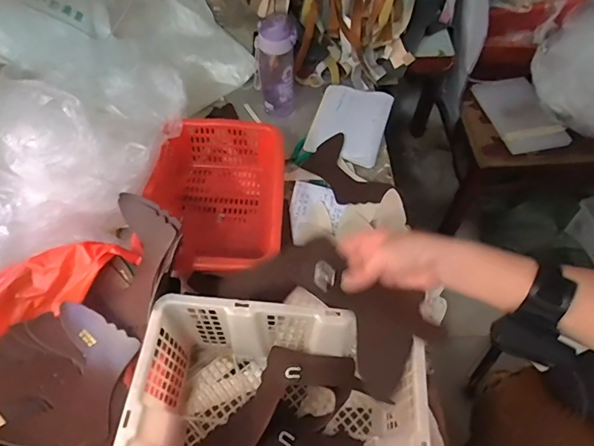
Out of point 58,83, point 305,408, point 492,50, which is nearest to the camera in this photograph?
point 305,408

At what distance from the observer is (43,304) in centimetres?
64.2

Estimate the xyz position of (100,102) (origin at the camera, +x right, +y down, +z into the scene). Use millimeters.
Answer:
(-346, -212, 776)

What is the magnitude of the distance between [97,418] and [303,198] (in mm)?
481

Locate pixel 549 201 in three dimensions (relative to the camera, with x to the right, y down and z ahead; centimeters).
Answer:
(84.0, -7.3, 148.7)

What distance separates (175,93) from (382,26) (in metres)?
0.473

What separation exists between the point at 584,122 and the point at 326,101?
0.763m

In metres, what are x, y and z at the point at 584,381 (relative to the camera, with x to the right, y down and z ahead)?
(0.547, 0.301, 0.851)

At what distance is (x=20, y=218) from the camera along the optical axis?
609 millimetres

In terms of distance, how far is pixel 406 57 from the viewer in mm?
1056

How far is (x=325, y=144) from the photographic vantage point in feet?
3.038

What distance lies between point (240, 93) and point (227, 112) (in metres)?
0.053

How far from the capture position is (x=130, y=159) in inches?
28.65

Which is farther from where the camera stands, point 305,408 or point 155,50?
point 155,50

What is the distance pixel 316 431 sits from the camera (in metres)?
0.646

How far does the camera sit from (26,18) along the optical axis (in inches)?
32.79

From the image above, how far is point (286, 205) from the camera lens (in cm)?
83.7

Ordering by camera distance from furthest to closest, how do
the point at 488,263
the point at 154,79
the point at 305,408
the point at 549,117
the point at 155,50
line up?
the point at 549,117 → the point at 155,50 → the point at 154,79 → the point at 305,408 → the point at 488,263

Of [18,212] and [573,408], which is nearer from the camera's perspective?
[18,212]

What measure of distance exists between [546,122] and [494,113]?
139 mm

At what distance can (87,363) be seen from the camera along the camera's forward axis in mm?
628

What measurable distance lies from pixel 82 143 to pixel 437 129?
1480 millimetres

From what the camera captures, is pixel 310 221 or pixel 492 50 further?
pixel 492 50
